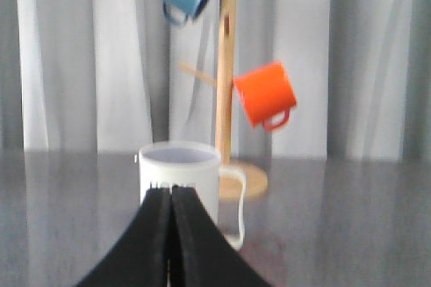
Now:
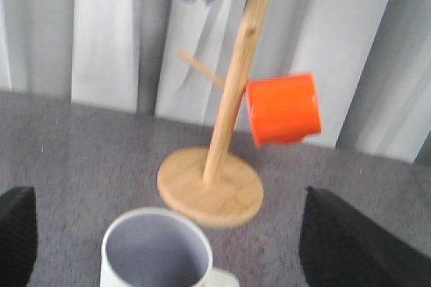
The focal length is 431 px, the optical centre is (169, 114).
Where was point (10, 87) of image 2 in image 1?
[47, 148]
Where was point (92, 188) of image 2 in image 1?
[124, 187]
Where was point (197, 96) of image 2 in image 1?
[202, 127]
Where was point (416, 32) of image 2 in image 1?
[360, 44]
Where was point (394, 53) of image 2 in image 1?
[350, 65]
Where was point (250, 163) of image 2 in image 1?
[255, 168]
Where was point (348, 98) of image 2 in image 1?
[324, 106]
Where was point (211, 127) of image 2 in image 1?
hidden
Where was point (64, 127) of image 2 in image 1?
[95, 163]
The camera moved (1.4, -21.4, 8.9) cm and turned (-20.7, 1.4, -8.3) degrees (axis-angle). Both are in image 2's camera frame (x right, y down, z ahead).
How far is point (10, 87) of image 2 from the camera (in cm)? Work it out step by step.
Same point in image 1: (47, 148)
Lens distortion: small
With the camera's turn undone = (47, 148) rotated by (20.7, -1.4, 8.3) degrees = (37, -31)
Shift in y = -31 - 87 = -118 px
Pixels from centre = -31 - 114 = -145 px
Depth = (focal length * move down - pixels from centre * move ahead) / shift = (431 * (-21.4) - (-145) * 8.9) / (-118) = (-9223.4 - (-1290.5)) / (-118) = -7932.9 / (-118) = 67.2 cm
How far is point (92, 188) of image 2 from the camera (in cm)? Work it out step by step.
Same point in image 1: (124, 187)
Lens distortion: small
With the camera's turn undone = (124, 187) rotated by (20.7, -1.4, 8.3) degrees = (114, 22)
Shift in y = 22 - 188 = -166 px
Pixels from centre = 22 - 114 = -92 px
Depth = (focal length * move down - pixels from centre * move ahead) / shift = (431 * (-21.4) - (-92) * 8.9) / (-166) = (-9223.4 - (-818.8)) / (-166) = -8404.6 / (-166) = 50.6 cm
